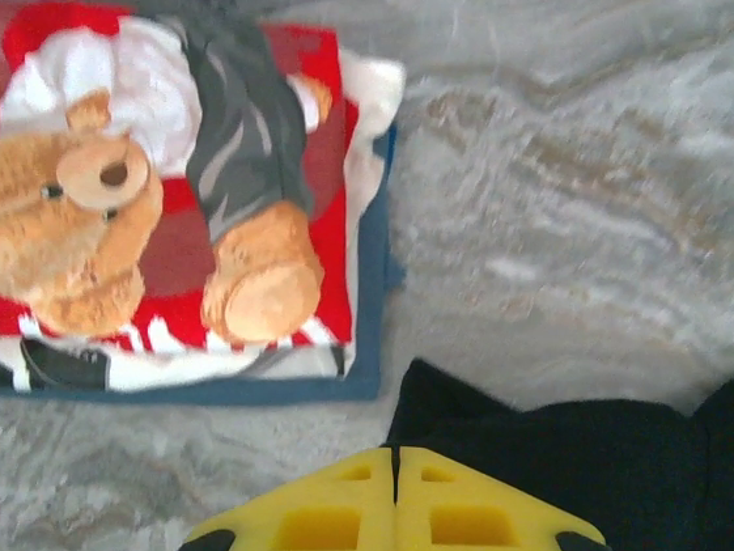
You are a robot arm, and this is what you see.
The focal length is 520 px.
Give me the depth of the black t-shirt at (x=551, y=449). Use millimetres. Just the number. 271
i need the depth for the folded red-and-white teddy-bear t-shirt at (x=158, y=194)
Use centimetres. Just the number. 25.9
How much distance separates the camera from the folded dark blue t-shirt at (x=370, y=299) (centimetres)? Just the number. 30.7
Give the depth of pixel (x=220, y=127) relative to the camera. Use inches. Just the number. 10.8
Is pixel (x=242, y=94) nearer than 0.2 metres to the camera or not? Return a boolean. false
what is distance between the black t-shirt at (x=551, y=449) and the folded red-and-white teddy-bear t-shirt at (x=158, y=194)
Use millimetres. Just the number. 244
